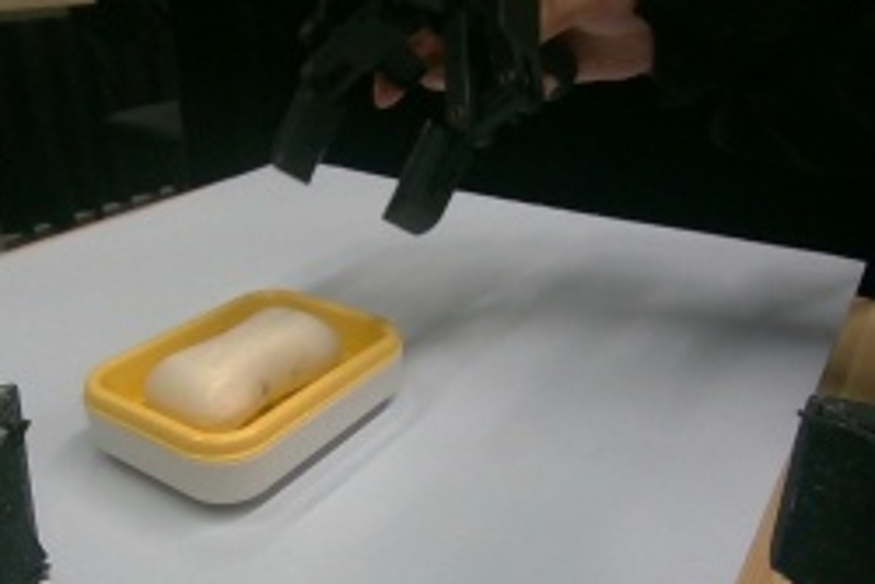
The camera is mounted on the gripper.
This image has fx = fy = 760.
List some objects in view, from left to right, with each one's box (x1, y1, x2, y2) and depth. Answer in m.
yellow and white soap dish: [84, 290, 402, 504]; 0.297 m
white soap bar: [147, 308, 340, 430]; 0.311 m

